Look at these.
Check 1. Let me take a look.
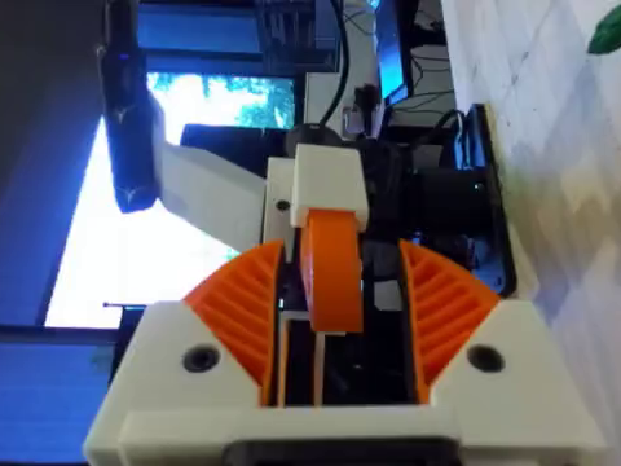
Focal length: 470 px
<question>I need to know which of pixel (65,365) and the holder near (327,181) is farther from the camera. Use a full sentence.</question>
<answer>Depth comparison of pixel (65,365) and the holder near (327,181): the farther is pixel (65,365).</answer>
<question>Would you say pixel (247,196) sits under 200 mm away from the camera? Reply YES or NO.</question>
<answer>NO</answer>
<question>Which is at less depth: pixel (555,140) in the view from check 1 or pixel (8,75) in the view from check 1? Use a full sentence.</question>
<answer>Comparing pixel (555,140) in the view from check 1 with pixel (8,75) in the view from check 1, the nearer to the camera is pixel (555,140) in the view from check 1.</answer>
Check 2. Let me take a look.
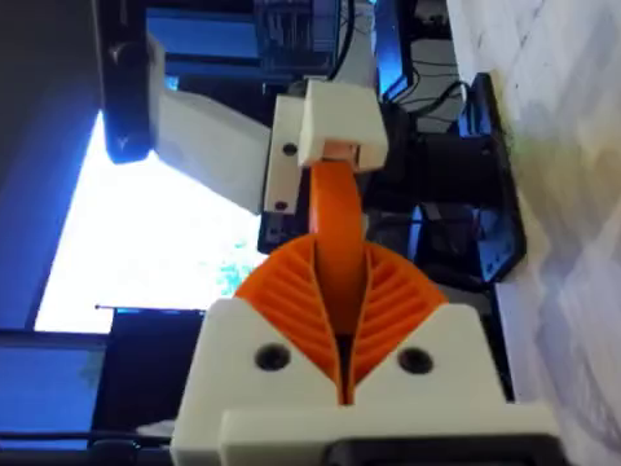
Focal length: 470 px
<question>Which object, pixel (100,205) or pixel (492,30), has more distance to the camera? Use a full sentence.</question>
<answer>Of pixel (100,205) and pixel (492,30), the one sitting further away is pixel (100,205).</answer>
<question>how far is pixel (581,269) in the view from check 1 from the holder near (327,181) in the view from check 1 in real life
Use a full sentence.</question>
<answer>A string stretched from the holder near (327,181) in the view from check 1 to pixel (581,269) in the view from check 1 would measure 178 mm.</answer>
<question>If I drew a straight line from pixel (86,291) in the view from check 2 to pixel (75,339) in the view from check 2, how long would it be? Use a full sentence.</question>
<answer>The real-world distance between pixel (86,291) in the view from check 2 and pixel (75,339) in the view from check 2 is approximately 300 mm.</answer>
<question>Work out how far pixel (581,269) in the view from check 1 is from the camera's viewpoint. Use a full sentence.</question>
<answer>The z-distance from the camera to pixel (581,269) in the view from check 1 is 284 mm.</answer>
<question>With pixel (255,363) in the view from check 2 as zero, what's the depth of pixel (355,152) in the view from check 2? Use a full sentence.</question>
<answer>Measured from the camera, pixel (355,152) in the view from check 2 sits behind pixel (255,363) in the view from check 2 by 48 mm.</answer>
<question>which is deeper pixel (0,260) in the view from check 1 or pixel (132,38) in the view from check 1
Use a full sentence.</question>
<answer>Of pixel (0,260) in the view from check 1 and pixel (132,38) in the view from check 1, the one farther from the camera is pixel (0,260) in the view from check 1.</answer>
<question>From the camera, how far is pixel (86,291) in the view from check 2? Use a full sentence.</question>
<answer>Looking through the camera, pixel (86,291) in the view from check 2 is about 2390 mm away.</answer>
